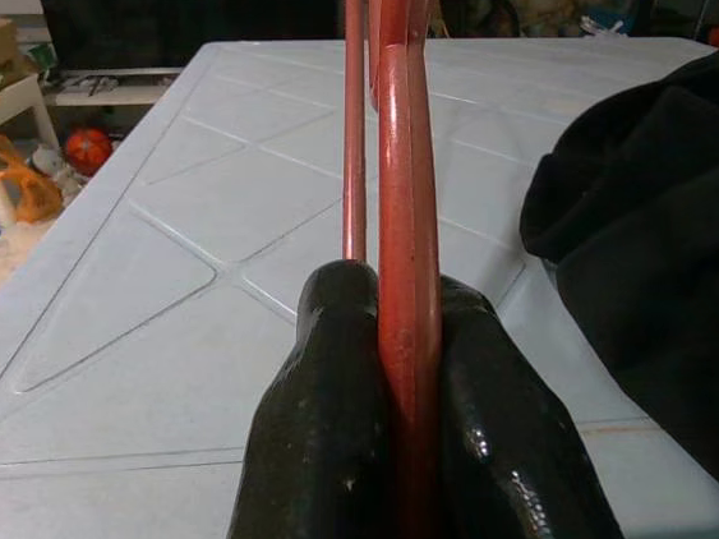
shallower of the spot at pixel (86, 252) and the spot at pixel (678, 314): the spot at pixel (678, 314)
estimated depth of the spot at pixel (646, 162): 18.1 centimetres
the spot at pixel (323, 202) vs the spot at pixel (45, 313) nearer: the spot at pixel (45, 313)
